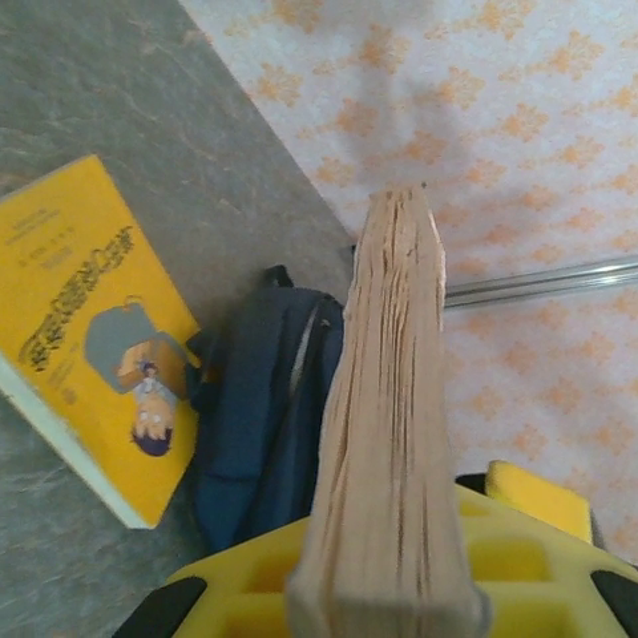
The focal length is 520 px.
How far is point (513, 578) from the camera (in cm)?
6.9
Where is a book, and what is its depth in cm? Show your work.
Pixel: (84, 322)
Opposite edges: (1, 200), (173, 491)
Size in the image = √((173 − 1)² + (491 − 200)²) = 338 px
True size ≈ 21.1 cm
Distance from the camera = focal length × true size ÷ size in the image = 520 × 21.1 ÷ 338 = 32.5 cm
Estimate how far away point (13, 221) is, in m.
0.281
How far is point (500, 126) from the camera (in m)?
0.625
